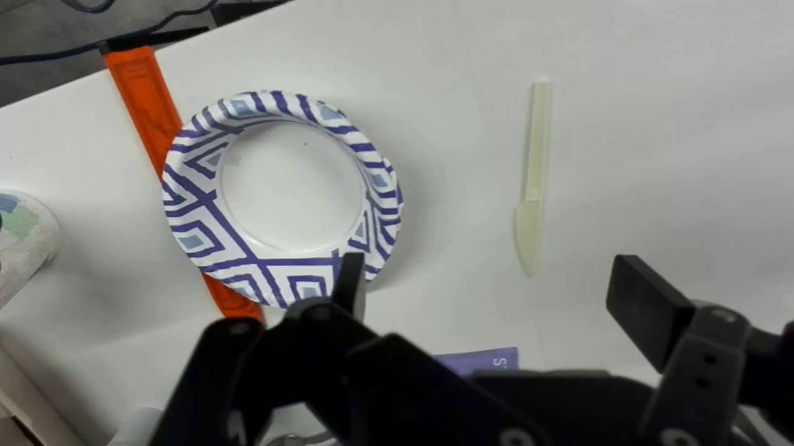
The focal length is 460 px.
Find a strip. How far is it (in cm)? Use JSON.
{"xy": [143, 100], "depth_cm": 29.2}
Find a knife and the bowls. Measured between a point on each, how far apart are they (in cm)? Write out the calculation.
Knife: at (535, 180), depth ≈ 32.1 cm
Bowls: at (291, 186), depth ≈ 32.0 cm
Gap across the image ≈ 17.2 cm
Depth gap = 32.1 − 32.0 = 0.1 cm
Total distance = √(gap across the image² + depth gap²) = √(17.2² + 0.1²) = 17.2 cm
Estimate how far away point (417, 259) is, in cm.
35.1
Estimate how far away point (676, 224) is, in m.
0.338
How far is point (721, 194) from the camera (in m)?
0.327
